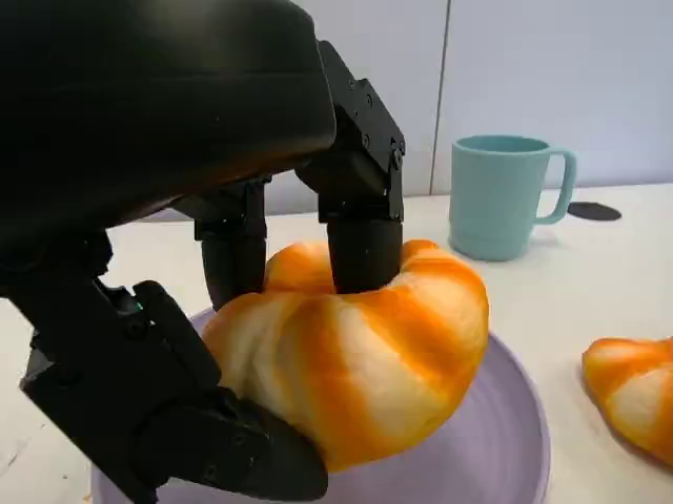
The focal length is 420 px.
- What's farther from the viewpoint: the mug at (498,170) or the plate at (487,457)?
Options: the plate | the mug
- the mug
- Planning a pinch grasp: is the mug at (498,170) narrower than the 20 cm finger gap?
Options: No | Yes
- Yes
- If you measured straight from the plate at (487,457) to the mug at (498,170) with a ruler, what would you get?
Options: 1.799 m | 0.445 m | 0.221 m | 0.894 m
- 0.221 m
